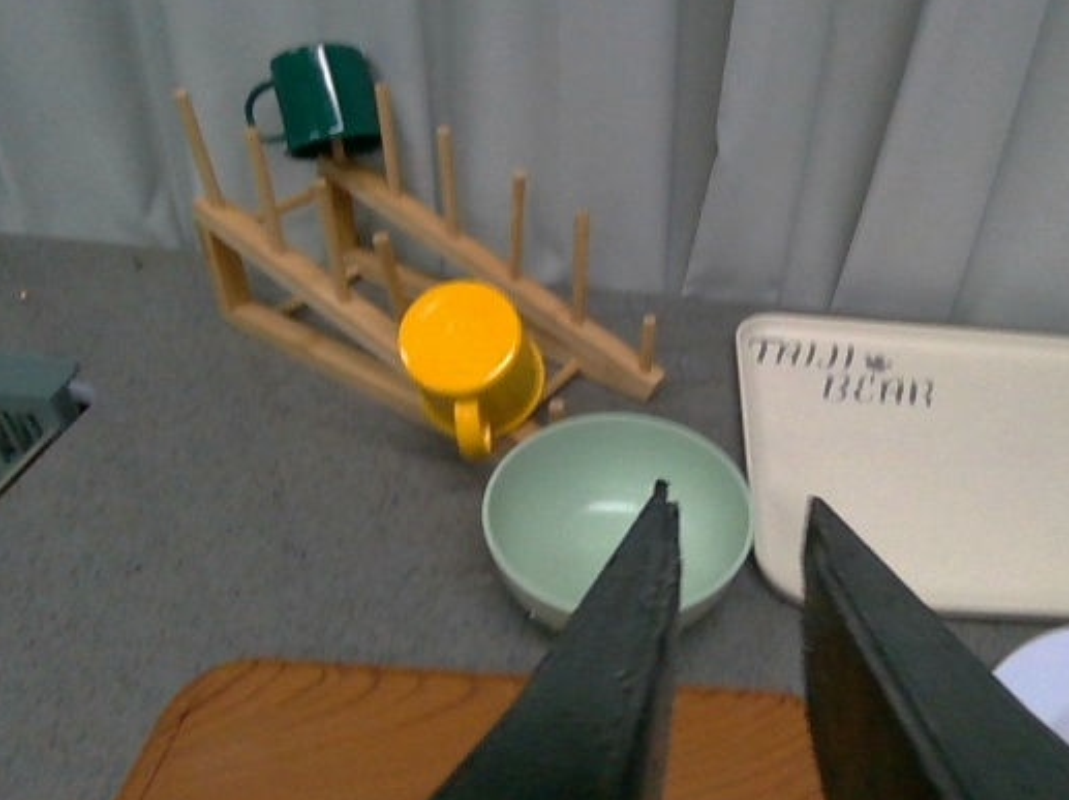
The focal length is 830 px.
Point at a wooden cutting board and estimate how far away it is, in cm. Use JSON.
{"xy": [280, 757], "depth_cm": 34.6}
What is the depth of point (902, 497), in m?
0.52
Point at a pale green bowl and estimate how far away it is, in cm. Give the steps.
Location: (565, 495)
Opposite edges: (482, 524), (749, 516)
Apparent size = √((749 − 482)² + (524 − 516)²) = 267 px
Real size ≈ 13.4 cm
Depth = focal length × real size / apparent size = 830 × 13.4 / 267 = 41.7 cm
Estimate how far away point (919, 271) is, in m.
0.66
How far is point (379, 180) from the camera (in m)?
0.62
